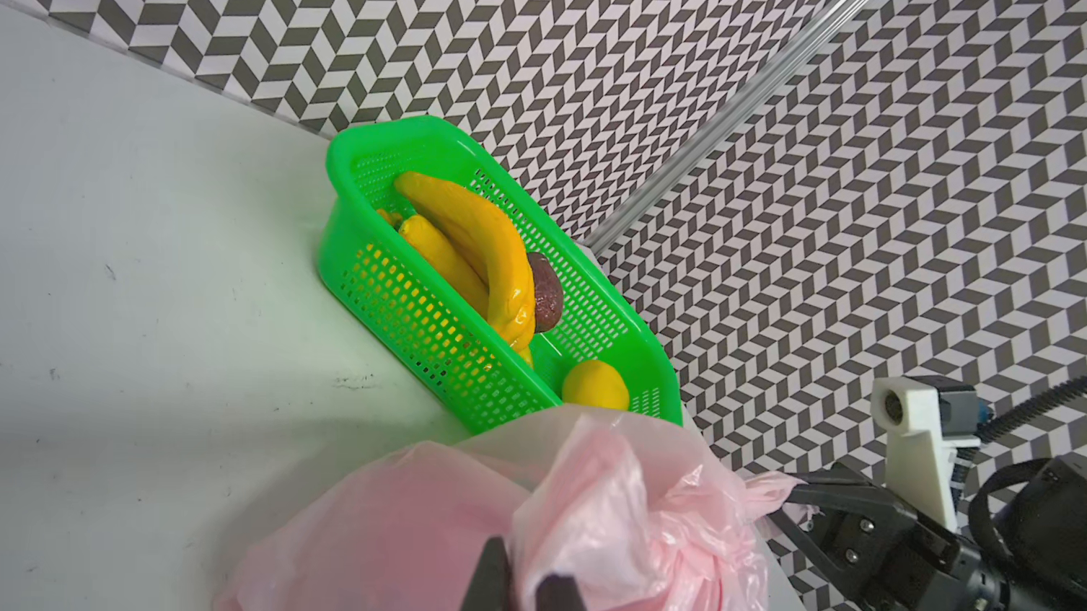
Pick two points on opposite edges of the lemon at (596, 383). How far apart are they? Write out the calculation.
Actual span ≈ 6.3 cm
Edges: (564, 379), (626, 387)
Span in the image = √((626 - 564)² + (387 - 379)²) = 63 px
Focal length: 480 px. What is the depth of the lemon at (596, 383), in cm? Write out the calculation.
Distance from the camera = focal length × actual span / span in the image = 480 × 6.3 / 63 = 48.0 cm
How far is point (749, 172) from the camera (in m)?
0.83
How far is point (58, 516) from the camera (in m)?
0.20
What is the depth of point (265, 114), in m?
0.47
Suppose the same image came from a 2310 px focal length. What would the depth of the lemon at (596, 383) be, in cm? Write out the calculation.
Distance from the camera = focal length × actual span / span in the image = 2310 × 6.3 / 63 = 231.0 cm
